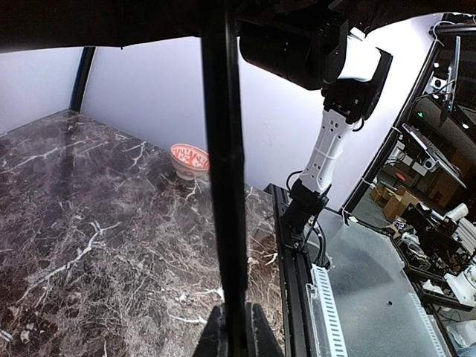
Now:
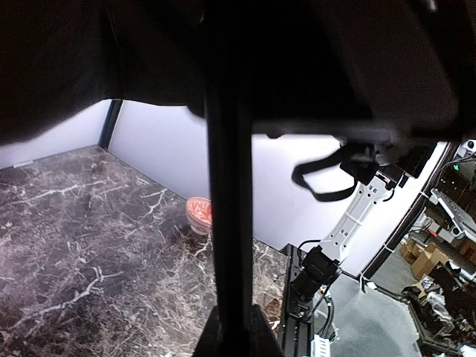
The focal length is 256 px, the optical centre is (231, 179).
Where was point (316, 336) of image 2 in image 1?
[313, 265]
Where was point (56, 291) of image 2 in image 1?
[57, 252]
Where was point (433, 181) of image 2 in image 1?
[404, 115]
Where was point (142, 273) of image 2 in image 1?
[139, 221]
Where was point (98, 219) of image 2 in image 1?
[86, 176]
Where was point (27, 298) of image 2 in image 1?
[29, 266]
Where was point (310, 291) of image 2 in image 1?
[300, 223]
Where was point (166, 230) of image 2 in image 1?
[153, 179]
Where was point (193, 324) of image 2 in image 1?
[199, 263]
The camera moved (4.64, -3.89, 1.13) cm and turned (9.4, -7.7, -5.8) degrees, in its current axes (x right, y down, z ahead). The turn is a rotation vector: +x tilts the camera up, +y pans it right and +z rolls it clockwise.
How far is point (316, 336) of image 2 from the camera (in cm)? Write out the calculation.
Match in image 1: (313, 265)
Lens distortion: too large to triangulate
Estimated depth ≈ 45.3 cm
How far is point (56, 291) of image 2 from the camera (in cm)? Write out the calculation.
Match in image 1: (57, 252)
Lens distortion: too large to triangulate
Estimated depth ≈ 30.0 cm
